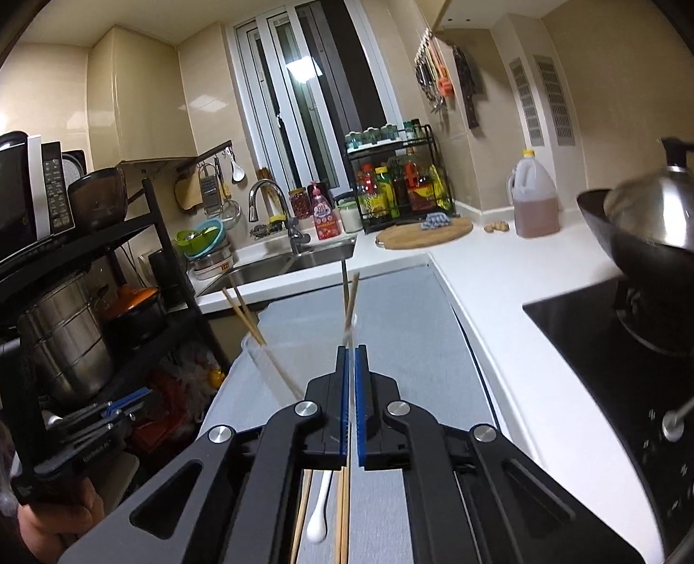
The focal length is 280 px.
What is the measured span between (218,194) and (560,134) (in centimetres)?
152.3

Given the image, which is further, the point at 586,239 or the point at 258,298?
the point at 258,298

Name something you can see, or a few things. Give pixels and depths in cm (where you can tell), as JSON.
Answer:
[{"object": "black shelf rack", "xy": [88, 255]}, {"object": "chopstick", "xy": [343, 515], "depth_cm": 22.0}, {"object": "white spoon", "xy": [319, 515], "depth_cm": 22.0}]

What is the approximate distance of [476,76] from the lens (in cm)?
62.6

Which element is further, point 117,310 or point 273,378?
point 117,310

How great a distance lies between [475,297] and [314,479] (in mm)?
400

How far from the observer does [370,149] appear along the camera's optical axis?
107.3 cm

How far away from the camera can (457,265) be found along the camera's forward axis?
0.621 m

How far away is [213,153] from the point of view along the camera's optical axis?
1234 mm

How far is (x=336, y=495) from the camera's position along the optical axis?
9.86 inches

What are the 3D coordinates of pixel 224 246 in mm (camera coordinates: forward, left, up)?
(1307, 625, 183)

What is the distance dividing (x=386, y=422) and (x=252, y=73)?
1722mm

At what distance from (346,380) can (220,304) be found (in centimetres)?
90.7

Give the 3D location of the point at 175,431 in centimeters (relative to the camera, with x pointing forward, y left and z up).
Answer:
(67.5, 56.1, -48.3)

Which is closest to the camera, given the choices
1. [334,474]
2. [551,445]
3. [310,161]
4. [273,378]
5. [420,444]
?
[420,444]

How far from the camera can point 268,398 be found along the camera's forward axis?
0.447 metres

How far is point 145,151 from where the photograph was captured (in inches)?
33.54

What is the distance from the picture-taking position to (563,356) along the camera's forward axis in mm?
265
